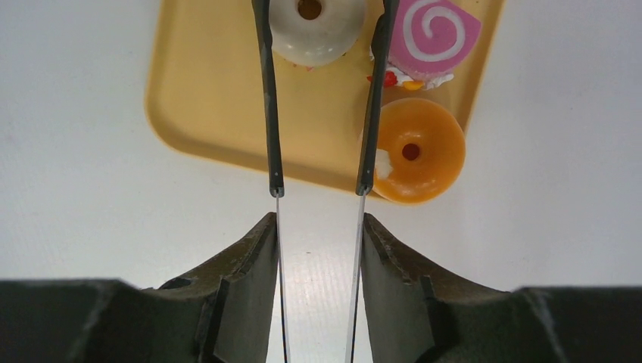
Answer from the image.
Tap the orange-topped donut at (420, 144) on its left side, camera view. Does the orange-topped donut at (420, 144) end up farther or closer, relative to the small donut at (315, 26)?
farther
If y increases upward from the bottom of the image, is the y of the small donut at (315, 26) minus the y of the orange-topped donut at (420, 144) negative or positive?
positive
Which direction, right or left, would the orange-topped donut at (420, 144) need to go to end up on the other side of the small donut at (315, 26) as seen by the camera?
left
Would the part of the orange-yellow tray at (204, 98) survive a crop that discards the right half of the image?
yes
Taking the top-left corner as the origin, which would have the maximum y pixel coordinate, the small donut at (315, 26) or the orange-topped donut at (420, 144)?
the orange-topped donut
